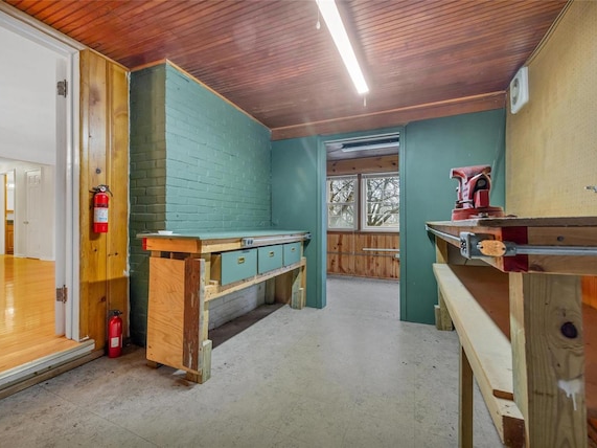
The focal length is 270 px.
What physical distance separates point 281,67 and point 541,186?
2423 mm

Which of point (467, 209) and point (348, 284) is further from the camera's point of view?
point (348, 284)

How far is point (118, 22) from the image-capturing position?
1.91 m

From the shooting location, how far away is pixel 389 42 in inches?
85.3

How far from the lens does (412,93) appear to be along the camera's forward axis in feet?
9.95

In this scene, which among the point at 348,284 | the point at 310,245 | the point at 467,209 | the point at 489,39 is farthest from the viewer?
the point at 348,284

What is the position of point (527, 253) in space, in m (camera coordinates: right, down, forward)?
(0.52, 0.07, 0.64)

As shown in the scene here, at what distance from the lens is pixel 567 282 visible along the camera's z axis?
643 millimetres

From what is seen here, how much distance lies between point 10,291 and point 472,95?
20.8 ft

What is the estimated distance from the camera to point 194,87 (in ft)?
8.83

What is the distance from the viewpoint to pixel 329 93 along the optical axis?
120 inches

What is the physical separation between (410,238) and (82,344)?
11.3ft

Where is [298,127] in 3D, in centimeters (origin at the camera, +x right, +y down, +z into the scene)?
(-1, -140, 394)

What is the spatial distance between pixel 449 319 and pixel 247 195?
278 cm

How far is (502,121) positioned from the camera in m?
3.03

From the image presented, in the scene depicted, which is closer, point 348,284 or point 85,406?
point 85,406

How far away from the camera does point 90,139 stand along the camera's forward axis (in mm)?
2226

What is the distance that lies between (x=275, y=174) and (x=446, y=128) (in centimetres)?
227

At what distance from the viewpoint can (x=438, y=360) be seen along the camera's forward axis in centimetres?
234

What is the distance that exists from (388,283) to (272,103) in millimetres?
4156

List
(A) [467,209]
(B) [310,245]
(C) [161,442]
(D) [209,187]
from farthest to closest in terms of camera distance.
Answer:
(B) [310,245], (D) [209,187], (A) [467,209], (C) [161,442]

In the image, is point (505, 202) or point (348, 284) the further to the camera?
point (348, 284)

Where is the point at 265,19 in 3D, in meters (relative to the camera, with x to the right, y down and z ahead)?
(-0.24, -1.44, 1.91)
